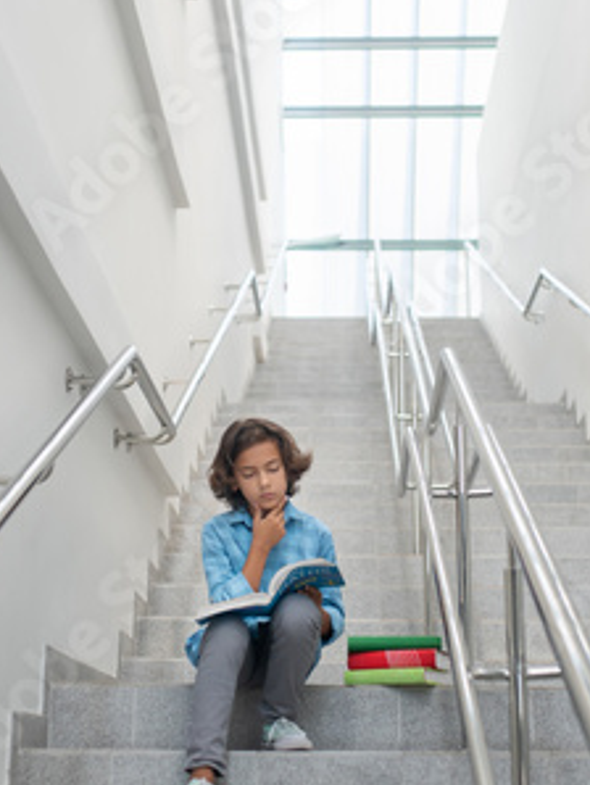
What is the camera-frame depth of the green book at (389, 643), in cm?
230.4
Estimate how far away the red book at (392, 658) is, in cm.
225.4
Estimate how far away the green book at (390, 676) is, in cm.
217.6
